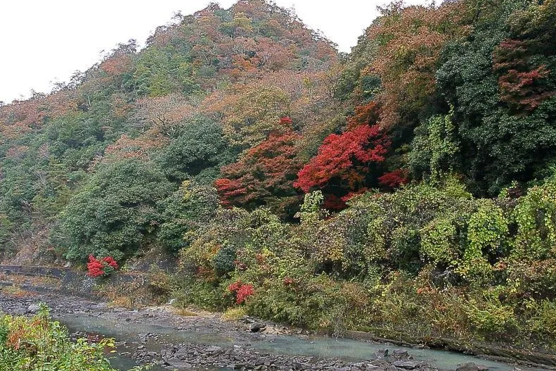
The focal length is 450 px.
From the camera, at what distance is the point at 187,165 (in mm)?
29434

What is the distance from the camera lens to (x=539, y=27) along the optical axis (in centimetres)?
1433

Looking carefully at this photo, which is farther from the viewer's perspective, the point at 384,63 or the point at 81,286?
the point at 81,286

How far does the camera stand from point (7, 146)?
52.6m

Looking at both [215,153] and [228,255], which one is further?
[215,153]

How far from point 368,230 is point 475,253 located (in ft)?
12.8

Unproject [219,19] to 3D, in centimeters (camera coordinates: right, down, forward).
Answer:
(-759, -2151, 5761)

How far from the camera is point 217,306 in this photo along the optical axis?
20.7 metres

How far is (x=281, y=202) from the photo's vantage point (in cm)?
2376

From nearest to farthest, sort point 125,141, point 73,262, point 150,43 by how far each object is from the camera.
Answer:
point 73,262
point 125,141
point 150,43

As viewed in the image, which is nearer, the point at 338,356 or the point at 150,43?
the point at 338,356

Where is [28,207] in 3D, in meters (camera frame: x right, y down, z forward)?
(-22.28, 1.94, 39.18)

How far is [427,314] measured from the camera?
13762 mm

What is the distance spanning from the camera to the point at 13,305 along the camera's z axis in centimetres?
2433

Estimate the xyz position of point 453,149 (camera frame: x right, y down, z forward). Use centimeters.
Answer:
(648, -133, 1684)

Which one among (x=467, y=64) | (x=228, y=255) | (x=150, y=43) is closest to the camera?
(x=467, y=64)

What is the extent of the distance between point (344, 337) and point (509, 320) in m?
5.06

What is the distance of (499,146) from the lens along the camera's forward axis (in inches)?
593

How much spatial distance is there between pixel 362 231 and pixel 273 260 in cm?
418

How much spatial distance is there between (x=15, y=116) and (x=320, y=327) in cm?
5958

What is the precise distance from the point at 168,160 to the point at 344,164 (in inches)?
543

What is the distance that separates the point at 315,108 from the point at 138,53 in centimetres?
3935

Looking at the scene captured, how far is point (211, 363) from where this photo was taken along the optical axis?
12446mm
